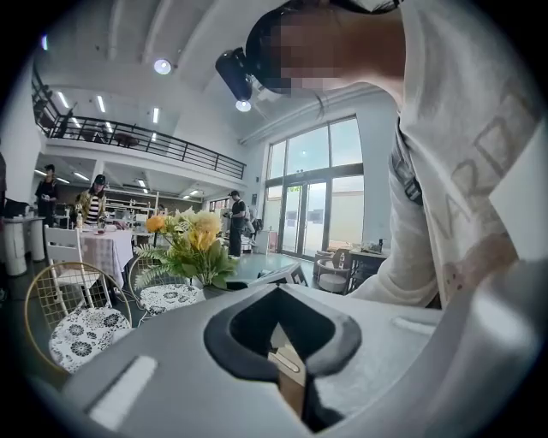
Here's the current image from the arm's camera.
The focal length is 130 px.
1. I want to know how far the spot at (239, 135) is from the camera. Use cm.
roughly 528.5 centimeters
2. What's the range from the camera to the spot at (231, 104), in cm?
roughly 407.6 centimeters
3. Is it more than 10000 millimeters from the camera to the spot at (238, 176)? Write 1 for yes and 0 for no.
0
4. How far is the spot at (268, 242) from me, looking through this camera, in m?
roughly 4.103 meters
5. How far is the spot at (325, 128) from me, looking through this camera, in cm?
roughly 356.4 centimeters
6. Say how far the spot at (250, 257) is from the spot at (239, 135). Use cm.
roughly 539.3 centimeters
